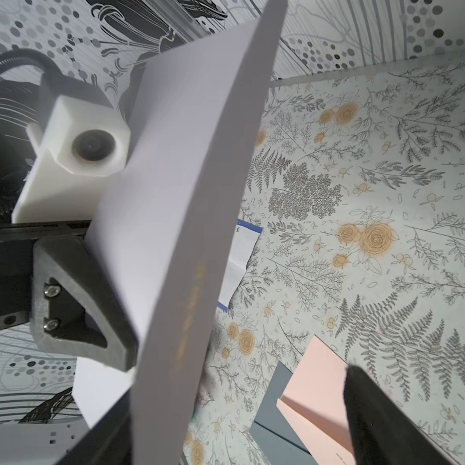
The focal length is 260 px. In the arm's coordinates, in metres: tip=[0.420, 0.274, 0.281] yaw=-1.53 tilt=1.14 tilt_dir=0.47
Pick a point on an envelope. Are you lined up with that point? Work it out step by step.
Envelope: pixel (312, 401)
Where the gripper would land if it went straight down: (429, 387)
Error right in the image ≈ -0.140 m
Error up in the image ≈ -0.015 m
Image right, in the arm's axes = (cos(yaw), sin(yaw)) = (cos(-1.53), sin(-1.53)) = (0.041, -0.999)
Image up, in the arm's axes = (-sin(yaw), cos(yaw)) = (0.999, 0.041)
Move = error right × image right + error up × image up = -0.140 × (0.041, -0.999) + (-0.015) × (0.999, 0.041) = (-0.021, 0.139) m
Goal = tip + move = (0.420, 0.274) + (-0.021, 0.139) = (0.399, 0.413) m
Distance to move = √((-0.021)² + 0.139²) = 0.141 m
Lined up (within 0.02 m)? 0.141 ≥ 0.02, so no
